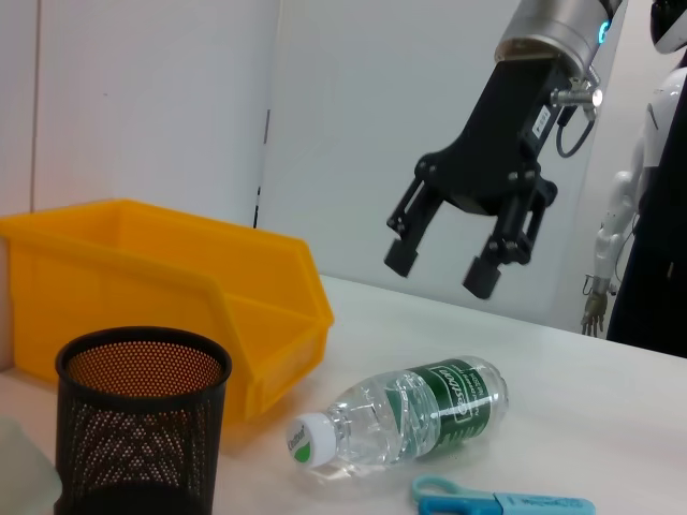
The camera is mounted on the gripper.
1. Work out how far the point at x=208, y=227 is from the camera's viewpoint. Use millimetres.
558 millimeters
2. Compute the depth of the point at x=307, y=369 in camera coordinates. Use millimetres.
515 millimeters
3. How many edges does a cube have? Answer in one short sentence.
A cube has twelve edges.
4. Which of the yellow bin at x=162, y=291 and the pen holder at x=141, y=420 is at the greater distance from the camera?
the yellow bin
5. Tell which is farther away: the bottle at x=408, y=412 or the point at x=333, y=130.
the point at x=333, y=130
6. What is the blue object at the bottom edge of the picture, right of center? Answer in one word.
Scissors
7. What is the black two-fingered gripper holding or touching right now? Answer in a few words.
Nothing, it's empty.
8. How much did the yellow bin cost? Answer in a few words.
Can't tell from the photo.
